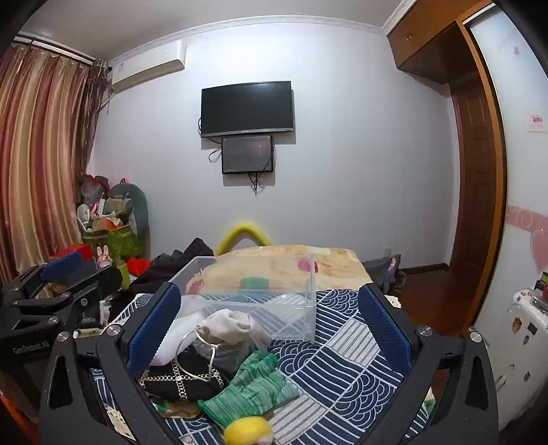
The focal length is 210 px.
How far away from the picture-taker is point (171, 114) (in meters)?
1.516

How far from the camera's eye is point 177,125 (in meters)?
1.538

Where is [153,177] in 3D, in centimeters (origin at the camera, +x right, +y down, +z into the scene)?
(-101.2, -44.3, 164.6)

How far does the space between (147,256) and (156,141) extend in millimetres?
1079

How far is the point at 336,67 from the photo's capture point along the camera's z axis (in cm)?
135.7

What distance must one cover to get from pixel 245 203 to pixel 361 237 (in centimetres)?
101.6

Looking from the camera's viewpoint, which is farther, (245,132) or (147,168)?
(147,168)

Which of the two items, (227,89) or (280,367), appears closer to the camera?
(280,367)

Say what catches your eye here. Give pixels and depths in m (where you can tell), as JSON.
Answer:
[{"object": "pouch", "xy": [229, 325], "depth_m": 0.215}, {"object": "patterned blue cloth", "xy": [343, 359], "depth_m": 0.235}, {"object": "white suitcase", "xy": [524, 342]}]

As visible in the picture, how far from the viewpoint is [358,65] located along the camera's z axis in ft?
4.375

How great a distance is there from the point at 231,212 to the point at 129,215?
0.904 m

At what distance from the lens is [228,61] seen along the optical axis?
138.9cm

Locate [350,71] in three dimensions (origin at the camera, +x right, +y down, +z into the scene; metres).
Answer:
(0.709, -1.351, 1.356)

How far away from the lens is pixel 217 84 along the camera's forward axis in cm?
144.7

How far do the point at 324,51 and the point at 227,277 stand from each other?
196.0 centimetres

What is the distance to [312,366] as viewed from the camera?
0.772 feet

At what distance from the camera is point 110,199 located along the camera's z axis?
59.87 inches

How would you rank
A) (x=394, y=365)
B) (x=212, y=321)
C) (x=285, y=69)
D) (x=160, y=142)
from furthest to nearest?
(x=160, y=142) > (x=285, y=69) > (x=212, y=321) > (x=394, y=365)
